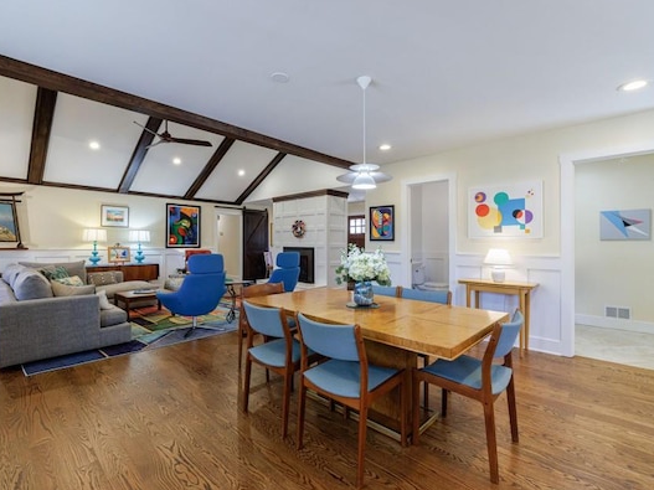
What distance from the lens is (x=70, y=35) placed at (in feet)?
6.84

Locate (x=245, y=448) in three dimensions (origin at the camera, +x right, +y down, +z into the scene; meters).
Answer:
(-0.49, 1.22, 2.02)

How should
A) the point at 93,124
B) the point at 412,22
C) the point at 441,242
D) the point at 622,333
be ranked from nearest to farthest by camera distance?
1. the point at 412,22
2. the point at 622,333
3. the point at 93,124
4. the point at 441,242

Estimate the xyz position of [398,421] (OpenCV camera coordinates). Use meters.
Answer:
(0.47, 1.14, 2.17)

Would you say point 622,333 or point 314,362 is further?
point 622,333

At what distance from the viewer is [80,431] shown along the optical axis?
219cm

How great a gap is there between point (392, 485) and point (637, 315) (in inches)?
180

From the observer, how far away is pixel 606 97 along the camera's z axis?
2898 millimetres

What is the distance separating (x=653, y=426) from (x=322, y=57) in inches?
132

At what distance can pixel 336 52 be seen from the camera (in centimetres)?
228

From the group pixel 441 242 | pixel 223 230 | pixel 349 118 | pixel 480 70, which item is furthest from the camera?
pixel 223 230

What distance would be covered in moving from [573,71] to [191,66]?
2.83 metres

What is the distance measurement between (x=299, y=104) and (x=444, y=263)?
183 inches

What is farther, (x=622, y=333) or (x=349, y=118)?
(x=622, y=333)

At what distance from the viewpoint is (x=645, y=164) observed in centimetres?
425

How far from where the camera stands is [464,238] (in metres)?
4.41

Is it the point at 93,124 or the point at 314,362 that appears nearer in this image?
the point at 314,362

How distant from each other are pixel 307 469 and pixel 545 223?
3.53 metres

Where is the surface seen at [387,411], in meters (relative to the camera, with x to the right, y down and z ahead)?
(0.40, 1.10, 2.23)

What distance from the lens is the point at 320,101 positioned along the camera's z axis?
307cm

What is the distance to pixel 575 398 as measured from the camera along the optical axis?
2.64 metres

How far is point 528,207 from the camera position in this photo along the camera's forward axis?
12.7 ft

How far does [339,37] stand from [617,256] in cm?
473
